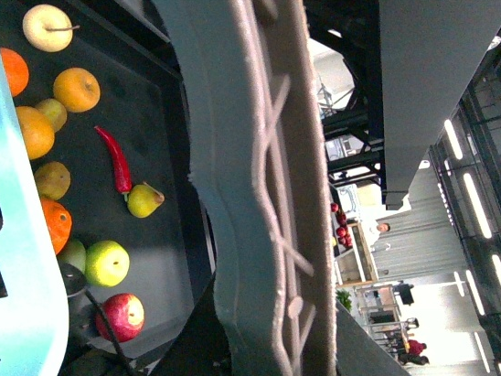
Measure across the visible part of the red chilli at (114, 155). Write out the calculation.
Real size ≈ 14.2 cm
Edge pixels: (105, 129), (127, 192)
Size in pixels = √((127 - 105)² + (192 - 129)²) = 67 px
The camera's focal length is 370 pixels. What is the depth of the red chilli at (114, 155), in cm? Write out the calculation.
Distance from the camera = focal length × real size / size in pixels = 370 × 14.2 / 67 = 78.4 cm
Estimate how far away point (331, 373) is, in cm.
6.3
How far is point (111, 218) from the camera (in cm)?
72.9
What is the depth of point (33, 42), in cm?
63.1
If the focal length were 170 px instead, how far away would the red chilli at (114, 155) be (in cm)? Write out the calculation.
Distance from the camera = focal length × real size / size in pixels = 170 × 14.2 / 67 = 36.0 cm
